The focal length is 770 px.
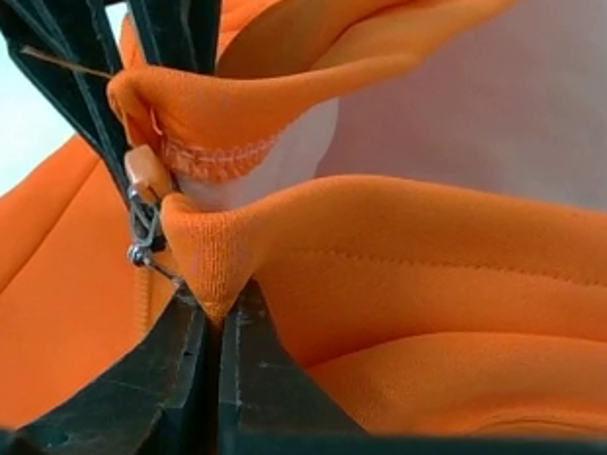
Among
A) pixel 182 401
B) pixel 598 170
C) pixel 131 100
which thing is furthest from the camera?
pixel 598 170

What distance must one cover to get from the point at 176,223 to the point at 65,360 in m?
0.319

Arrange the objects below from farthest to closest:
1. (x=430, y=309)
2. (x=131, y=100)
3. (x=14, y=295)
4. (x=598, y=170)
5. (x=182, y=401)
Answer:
(x=14, y=295) > (x=598, y=170) > (x=430, y=309) > (x=131, y=100) > (x=182, y=401)

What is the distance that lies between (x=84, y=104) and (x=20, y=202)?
0.328 metres

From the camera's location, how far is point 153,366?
0.097m

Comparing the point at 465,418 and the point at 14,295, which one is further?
the point at 14,295

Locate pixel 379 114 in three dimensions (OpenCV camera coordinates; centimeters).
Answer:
(4.0, -6.1, 41.2)

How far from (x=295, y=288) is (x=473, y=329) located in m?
0.050

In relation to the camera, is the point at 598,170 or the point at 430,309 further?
the point at 598,170

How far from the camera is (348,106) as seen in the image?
423mm

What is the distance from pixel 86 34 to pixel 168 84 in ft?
0.076

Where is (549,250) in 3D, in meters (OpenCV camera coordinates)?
(0.057, 0.005, 0.183)

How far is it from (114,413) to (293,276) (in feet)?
0.240

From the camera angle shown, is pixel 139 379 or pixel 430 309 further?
pixel 430 309

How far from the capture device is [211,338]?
0.113 meters

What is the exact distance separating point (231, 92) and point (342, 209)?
3.1 cm

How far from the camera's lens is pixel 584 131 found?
0.361m

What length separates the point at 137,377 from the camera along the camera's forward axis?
0.093 metres

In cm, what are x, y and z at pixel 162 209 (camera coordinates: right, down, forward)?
(-2.5, -0.3, 13.4)

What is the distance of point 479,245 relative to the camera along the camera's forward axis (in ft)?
0.566

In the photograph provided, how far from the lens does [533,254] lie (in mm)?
181

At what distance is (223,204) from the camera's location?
0.149 meters

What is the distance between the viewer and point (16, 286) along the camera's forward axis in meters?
0.442
